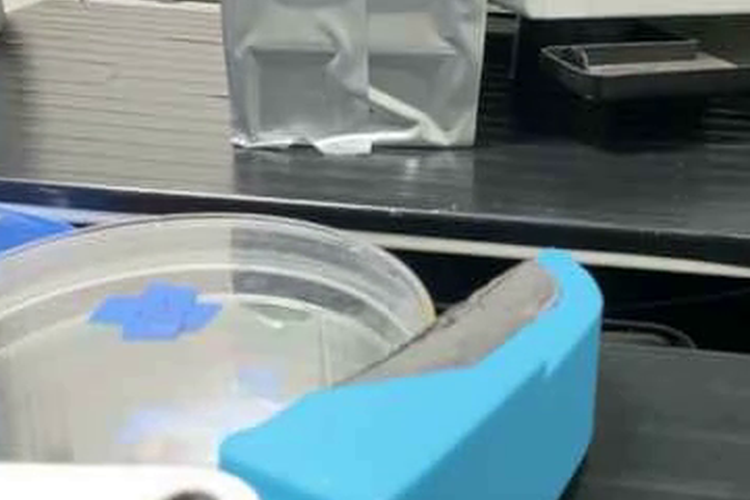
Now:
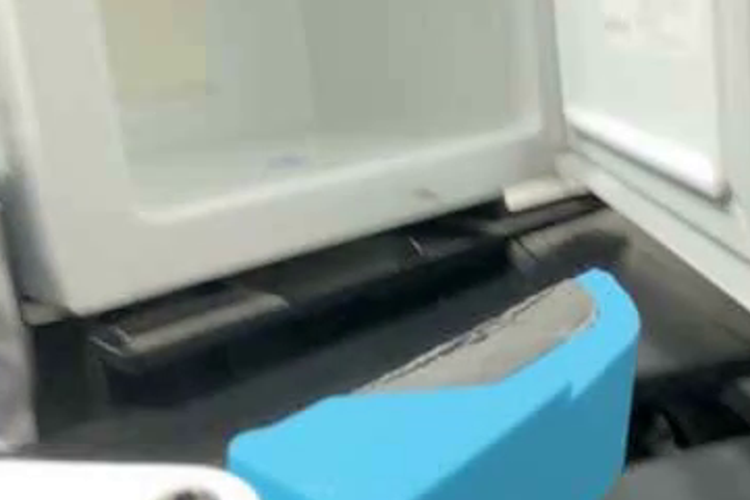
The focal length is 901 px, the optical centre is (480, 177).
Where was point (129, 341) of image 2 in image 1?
[587, 62]
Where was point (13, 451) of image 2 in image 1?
[454, 150]
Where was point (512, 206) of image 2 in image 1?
out of view
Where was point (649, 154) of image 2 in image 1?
out of view
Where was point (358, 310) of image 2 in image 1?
out of view
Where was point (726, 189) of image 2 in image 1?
out of view
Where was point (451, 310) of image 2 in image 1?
out of view
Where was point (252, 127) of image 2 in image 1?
out of view
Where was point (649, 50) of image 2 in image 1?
out of view
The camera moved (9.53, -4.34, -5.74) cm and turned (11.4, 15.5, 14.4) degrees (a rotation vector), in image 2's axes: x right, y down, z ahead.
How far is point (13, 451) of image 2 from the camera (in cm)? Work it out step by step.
Match in image 1: (454, 150)
Lens distortion: too large to triangulate
Depth by eye ≈ 36.3 cm
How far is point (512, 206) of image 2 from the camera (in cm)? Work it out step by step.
Match in image 1: out of view, so can't triangulate
Depth by eye ≈ 60.1 cm
